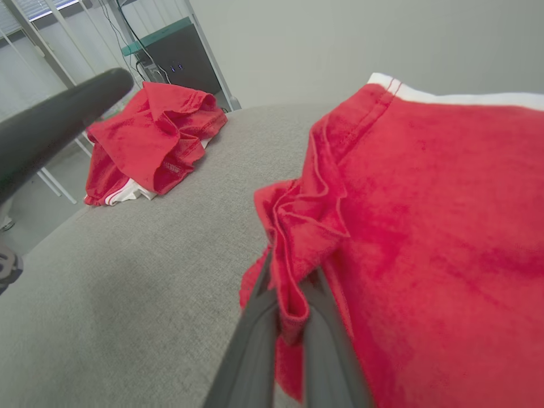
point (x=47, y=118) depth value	12 cm
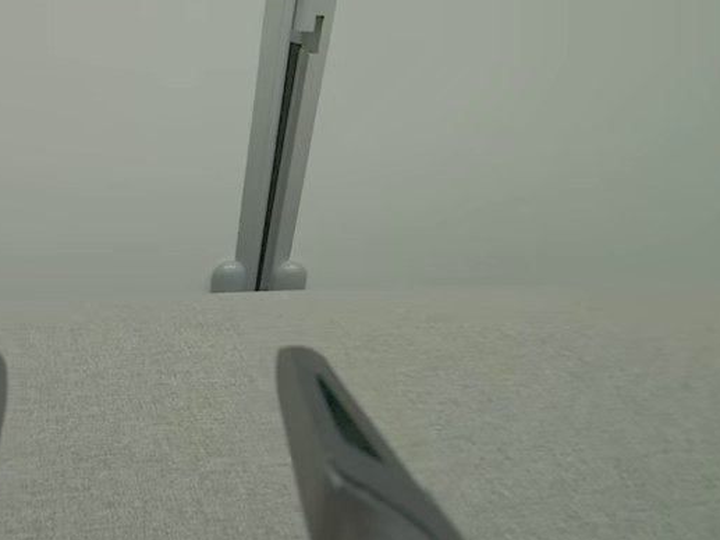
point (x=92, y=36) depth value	62 cm
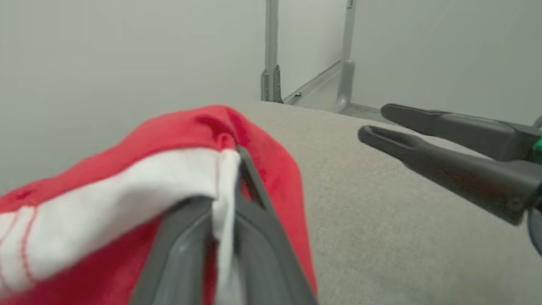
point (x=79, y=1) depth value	62 cm
